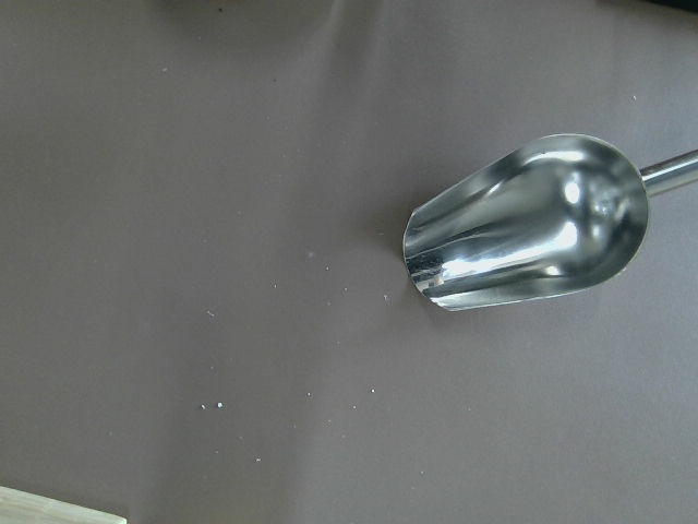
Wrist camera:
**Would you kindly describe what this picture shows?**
A shiny metal scoop lies on a dull brownish-grey surface dotted with small pale specks, with a pale, light-coloured edge of something in the bottom left corner.

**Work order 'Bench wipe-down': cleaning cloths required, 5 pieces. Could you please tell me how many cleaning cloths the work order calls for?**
5 pieces

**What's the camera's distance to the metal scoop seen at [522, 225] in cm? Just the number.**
32.0

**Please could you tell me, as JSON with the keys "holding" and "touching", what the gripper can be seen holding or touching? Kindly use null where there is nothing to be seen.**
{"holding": null, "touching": null}

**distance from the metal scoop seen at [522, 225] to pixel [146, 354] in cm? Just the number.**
26.1

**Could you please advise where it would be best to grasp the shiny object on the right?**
By its handle

